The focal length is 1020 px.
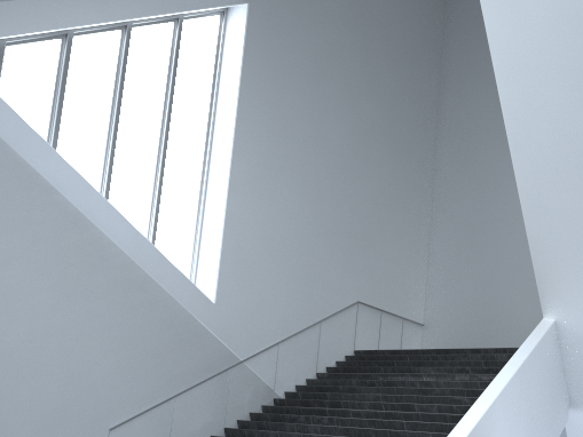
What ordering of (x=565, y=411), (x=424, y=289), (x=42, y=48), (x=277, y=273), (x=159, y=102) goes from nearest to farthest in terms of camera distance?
(x=42, y=48) < (x=565, y=411) < (x=159, y=102) < (x=277, y=273) < (x=424, y=289)

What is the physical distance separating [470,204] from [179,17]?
9.78 m

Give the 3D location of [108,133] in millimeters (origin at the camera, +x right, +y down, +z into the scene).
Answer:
(-3069, -1424, 17090)

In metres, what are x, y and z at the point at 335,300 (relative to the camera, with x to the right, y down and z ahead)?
(0.94, 1.78, 21.94)

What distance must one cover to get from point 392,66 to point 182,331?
394 inches

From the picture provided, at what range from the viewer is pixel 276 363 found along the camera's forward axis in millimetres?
19950

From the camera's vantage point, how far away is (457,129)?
26.2 metres

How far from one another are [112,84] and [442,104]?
11789mm

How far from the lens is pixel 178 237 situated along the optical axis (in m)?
18.6

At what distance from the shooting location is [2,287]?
1433 centimetres

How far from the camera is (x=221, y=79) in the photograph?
64.4 ft

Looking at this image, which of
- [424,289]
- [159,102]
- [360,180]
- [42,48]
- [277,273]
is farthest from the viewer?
[424,289]

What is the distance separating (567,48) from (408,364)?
30.7 ft

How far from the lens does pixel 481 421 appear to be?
39.8 ft

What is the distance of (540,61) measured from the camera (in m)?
12.9

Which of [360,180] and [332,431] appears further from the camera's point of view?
[360,180]

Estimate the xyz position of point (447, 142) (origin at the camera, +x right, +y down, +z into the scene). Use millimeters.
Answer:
(4024, -1961, 26325)

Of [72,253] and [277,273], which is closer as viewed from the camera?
[72,253]

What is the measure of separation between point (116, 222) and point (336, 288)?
6.97 metres

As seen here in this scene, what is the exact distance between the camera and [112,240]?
1625cm

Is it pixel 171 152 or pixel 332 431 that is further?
pixel 171 152

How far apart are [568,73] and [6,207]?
7.87 meters

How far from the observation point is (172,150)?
730 inches
